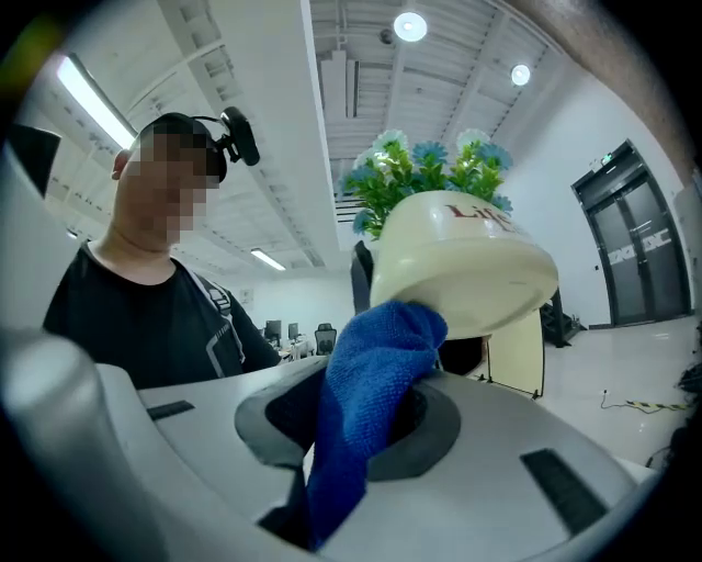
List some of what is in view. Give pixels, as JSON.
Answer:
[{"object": "flower pot", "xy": [462, 270]}]

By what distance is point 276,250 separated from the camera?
146.96 inches

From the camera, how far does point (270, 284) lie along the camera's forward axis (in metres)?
4.480

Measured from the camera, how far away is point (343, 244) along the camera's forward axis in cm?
321.6

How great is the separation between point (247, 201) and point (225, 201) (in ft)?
1.161

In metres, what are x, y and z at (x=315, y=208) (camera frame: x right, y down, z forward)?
(-0.427, -0.833, 1.887)

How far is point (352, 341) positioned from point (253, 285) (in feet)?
17.148

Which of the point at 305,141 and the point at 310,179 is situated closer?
the point at 305,141

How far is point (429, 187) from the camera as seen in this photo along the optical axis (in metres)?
0.123

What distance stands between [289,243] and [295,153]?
2518mm

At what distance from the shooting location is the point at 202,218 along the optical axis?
223.2 centimetres

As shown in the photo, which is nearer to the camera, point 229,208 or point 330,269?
point 229,208

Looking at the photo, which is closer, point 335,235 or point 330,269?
point 335,235

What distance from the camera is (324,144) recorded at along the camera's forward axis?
1.206 metres

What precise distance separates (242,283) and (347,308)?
3.209 m

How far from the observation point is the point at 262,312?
4259 mm

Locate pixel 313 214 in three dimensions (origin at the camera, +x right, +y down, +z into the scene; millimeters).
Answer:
(-479, -796, 2006)

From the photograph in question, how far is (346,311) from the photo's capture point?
4314 mm
